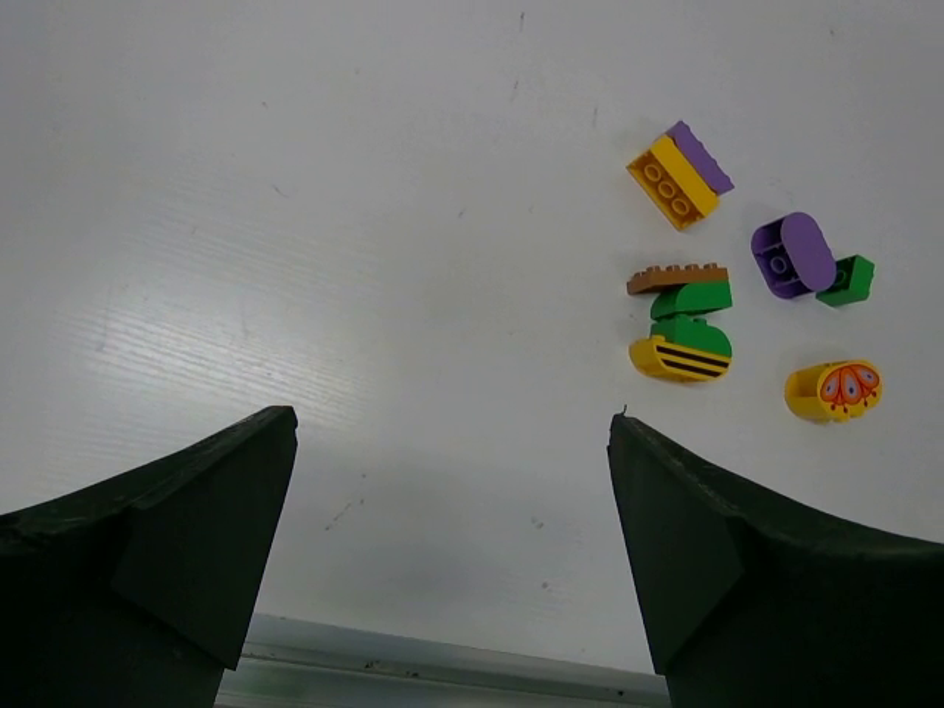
**Question:** Straight-line distance, gripper fingertips to the small green brick at (850, 288) in centimetres? No need to be exact.
**Answer:** Looks like 42 cm.

